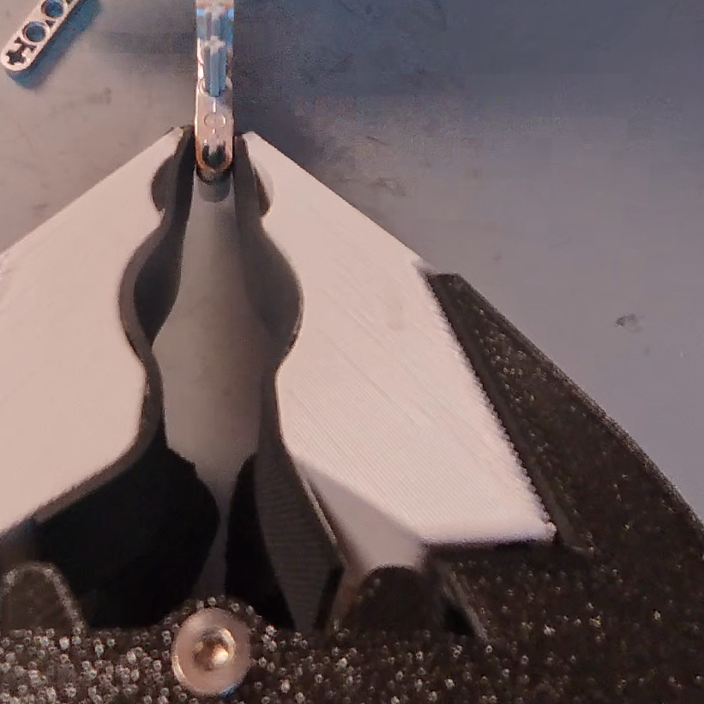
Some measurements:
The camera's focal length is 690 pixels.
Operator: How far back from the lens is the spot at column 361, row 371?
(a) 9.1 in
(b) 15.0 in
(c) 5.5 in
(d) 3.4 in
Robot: d
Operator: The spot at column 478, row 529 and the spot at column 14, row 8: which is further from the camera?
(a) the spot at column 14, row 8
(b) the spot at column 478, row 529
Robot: a
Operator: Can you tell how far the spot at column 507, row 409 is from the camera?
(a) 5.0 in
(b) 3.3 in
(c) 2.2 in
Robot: b
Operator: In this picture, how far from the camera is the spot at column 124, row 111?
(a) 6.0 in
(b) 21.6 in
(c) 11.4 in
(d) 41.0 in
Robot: a
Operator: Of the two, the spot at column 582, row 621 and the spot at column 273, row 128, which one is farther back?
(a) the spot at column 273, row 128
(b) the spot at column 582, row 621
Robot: a
